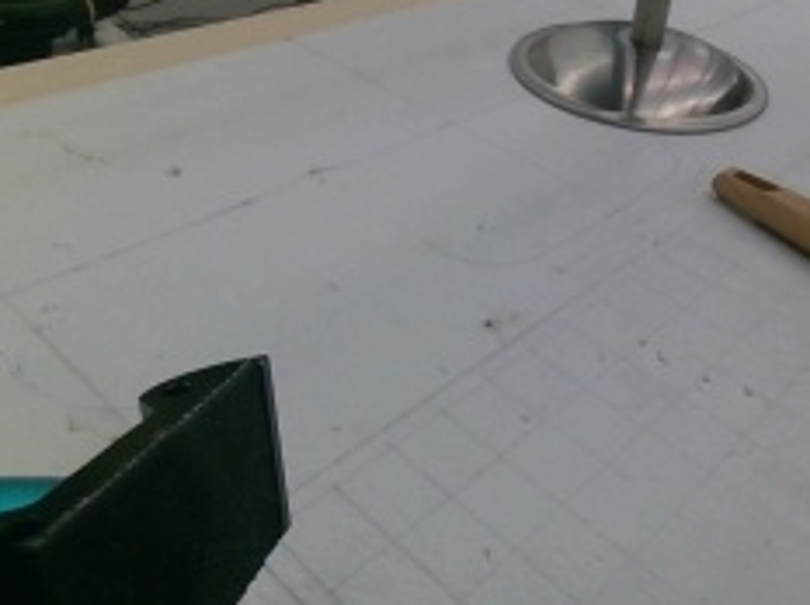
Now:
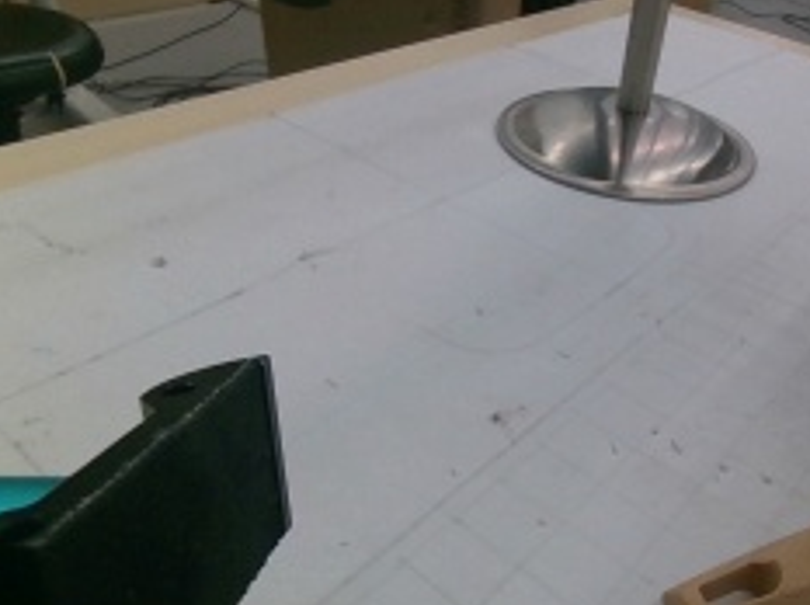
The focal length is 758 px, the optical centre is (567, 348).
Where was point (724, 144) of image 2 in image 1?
[739, 80]
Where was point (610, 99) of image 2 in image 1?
[625, 31]
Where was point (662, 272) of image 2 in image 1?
[663, 199]
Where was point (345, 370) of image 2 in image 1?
[347, 275]
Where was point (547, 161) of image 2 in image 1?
[559, 91]
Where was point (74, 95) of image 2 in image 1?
[105, 31]
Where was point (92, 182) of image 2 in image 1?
[112, 96]
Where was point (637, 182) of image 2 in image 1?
[649, 114]
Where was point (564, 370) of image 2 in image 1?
[559, 284]
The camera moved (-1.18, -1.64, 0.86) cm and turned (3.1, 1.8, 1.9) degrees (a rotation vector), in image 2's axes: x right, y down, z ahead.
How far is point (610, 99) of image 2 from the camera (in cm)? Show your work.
Match in image 1: (625, 31)
Lens distortion: small
Without the rotation = (625, 31) rotated by (-3.1, -1.8, -1.9) degrees = (591, 77)
Parallax in y = 77 − 99 = -22 px
Pixels from centre = 77 − 348 = -271 px
Depth = (focal length × move down − pixels from centre × move ahead) ÷ parallax = (758 × (-1.64) − (-271) × 0.86) ÷ (-22) = (-1243.12 − (-233.06)) ÷ (-22) = -1010.06 ÷ (-22) = 45.9 cm
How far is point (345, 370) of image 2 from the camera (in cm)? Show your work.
Match in image 1: (347, 275)
Lens distortion: small
Without the rotation = (347, 275) rotated by (-3.1, -1.8, -1.9) degrees = (320, 323)
Parallax in y = 323 − 370 = -47 px
Pixels from centre = 323 − 348 = -25 px
Depth = (focal length × move down − pixels from centre × move ahead) ÷ parallax = (758 × (-1.64) − (-25) × 0.86) ÷ (-47) = (-1243.12 − (-21.5)) ÷ (-47) = -1221.62 ÷ (-47) = 26.0 cm
